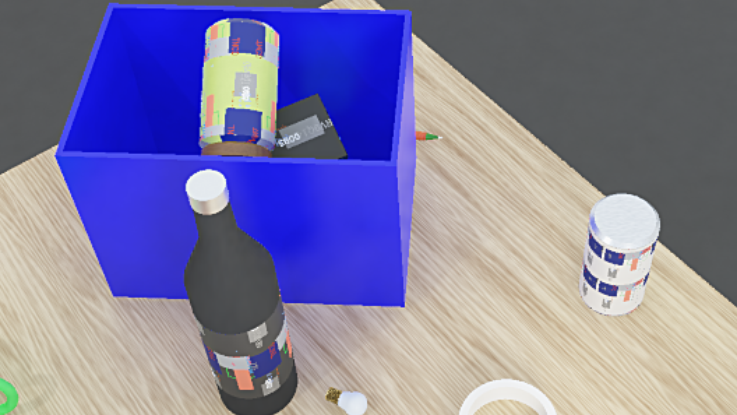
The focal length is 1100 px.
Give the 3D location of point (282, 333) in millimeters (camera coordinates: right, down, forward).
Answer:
(-76, 111, 985)

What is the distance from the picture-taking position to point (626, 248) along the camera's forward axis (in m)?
1.01

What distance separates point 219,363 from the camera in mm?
985

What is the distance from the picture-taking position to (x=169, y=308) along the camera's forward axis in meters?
1.14

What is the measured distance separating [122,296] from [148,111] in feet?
0.68

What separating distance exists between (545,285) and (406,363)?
0.17m

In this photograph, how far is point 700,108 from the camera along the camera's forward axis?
225.0cm

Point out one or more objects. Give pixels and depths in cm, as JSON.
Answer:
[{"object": "bulb", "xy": [348, 401], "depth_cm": 103.7}]

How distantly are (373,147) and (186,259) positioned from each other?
10.19 inches

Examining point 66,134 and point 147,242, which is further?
point 147,242

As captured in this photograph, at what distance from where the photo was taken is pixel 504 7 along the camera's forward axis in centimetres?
247.4

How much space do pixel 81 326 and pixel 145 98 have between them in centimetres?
25.1

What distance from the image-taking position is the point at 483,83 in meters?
2.33

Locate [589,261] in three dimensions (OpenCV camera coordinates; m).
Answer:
(0.213, 0.053, 1.056)

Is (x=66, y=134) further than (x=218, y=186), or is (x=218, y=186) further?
(x=66, y=134)

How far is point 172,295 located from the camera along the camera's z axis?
1.14 metres

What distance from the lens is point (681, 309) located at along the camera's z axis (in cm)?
110.0
